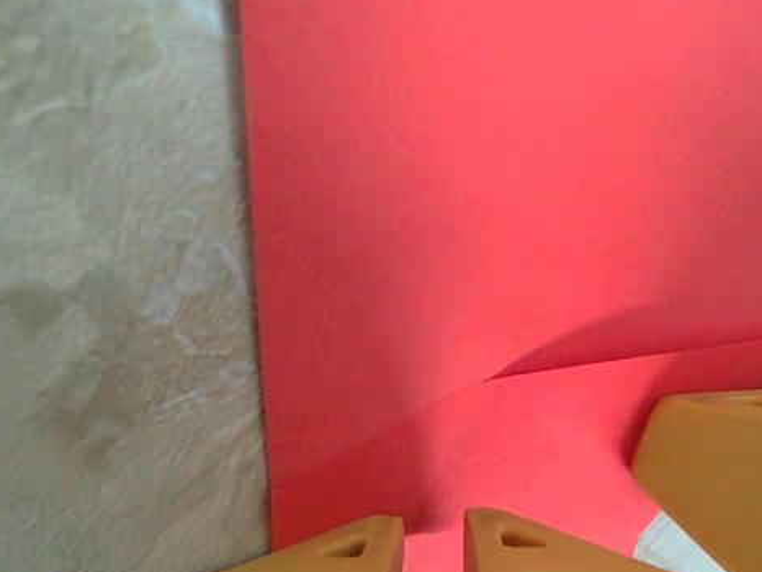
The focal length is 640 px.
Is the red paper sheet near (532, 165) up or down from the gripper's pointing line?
up
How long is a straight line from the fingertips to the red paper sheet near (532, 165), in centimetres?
5.5 centimetres
